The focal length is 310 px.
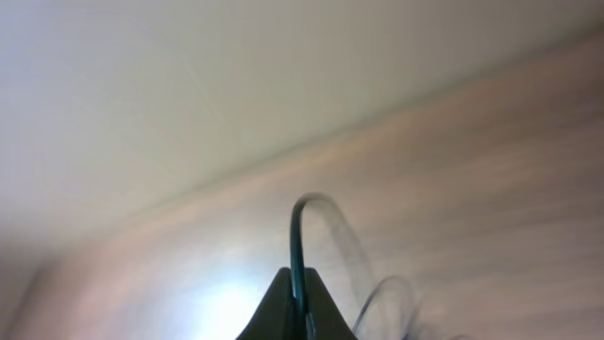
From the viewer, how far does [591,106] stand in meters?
0.373

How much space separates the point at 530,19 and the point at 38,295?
1.235 m

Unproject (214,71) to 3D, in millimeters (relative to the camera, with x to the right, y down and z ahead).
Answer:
(-127, -147, 460)

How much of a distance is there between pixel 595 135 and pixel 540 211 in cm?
11.4

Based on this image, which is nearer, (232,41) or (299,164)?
(232,41)

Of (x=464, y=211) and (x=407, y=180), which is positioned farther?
(x=407, y=180)

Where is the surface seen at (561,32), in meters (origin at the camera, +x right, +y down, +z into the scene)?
(0.369, -0.192, 0.427)

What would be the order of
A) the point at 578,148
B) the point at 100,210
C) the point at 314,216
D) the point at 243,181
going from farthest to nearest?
the point at 100,210
the point at 243,181
the point at 314,216
the point at 578,148

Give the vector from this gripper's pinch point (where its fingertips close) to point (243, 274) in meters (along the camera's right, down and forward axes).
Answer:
(-0.092, 0.142, 0.419)

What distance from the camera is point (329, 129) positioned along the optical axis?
0.567 meters

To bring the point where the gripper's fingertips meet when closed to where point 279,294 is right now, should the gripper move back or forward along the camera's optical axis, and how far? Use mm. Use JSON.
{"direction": "back", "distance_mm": 22}

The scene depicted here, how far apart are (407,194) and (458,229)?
0.083 m

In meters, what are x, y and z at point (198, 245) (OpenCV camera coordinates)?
(-0.199, 0.150, 0.605)

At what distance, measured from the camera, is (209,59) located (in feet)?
1.455

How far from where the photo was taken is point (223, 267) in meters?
0.544

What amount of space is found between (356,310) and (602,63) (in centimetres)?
44.9

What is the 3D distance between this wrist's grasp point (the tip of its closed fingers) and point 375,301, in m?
0.337

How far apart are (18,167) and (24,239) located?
1.172 ft

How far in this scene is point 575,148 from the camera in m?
0.359

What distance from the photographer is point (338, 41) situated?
0.429m

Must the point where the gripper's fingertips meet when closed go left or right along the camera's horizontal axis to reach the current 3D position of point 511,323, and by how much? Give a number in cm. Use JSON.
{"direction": "right", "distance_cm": 21.9}

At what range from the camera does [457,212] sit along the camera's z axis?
1.281 feet

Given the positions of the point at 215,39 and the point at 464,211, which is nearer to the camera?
the point at 464,211

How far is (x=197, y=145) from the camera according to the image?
0.590 meters

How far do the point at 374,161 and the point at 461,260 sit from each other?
19.3cm

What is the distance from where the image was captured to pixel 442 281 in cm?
36.1

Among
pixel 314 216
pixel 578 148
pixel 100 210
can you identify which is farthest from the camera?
pixel 100 210
